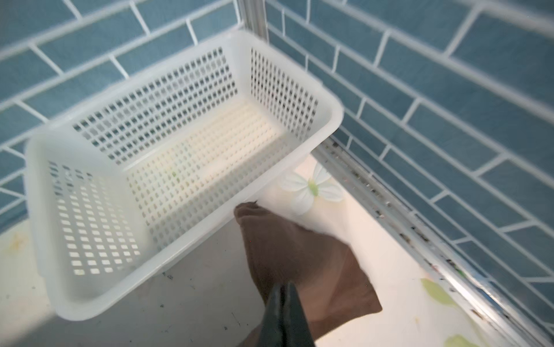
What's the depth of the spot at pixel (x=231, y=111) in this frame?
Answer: The spot at pixel (x=231, y=111) appears at a camera distance of 39.8 cm.
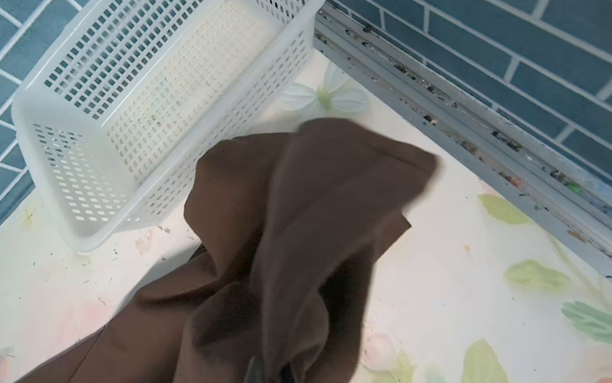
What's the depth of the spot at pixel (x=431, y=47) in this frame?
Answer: The spot at pixel (x=431, y=47) appears at a camera distance of 37.4 cm.
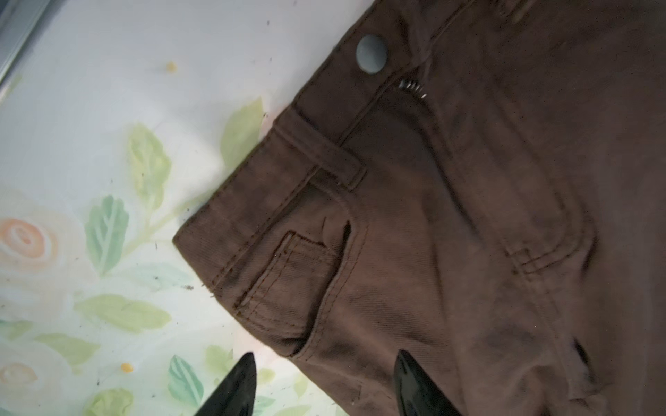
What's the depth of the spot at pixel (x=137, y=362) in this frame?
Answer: The spot at pixel (x=137, y=362) appears at a camera distance of 16.6 cm.
